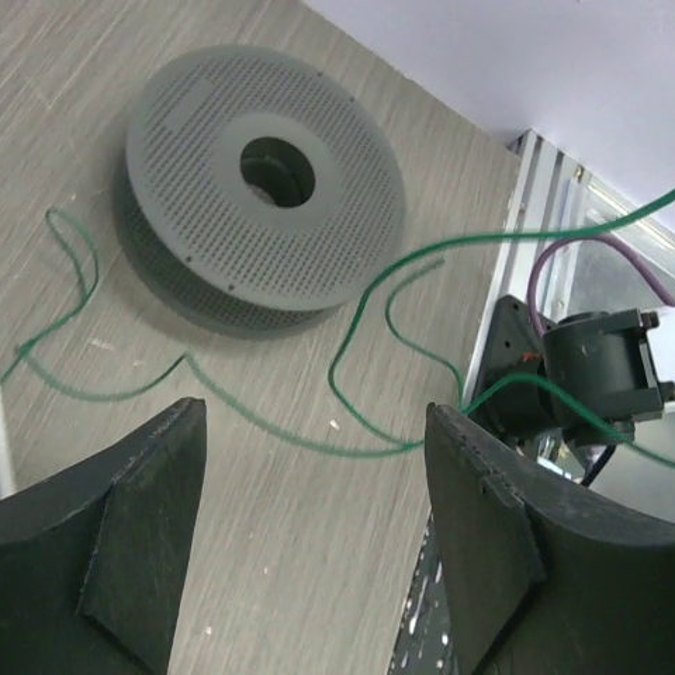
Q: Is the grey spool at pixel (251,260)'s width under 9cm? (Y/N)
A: N
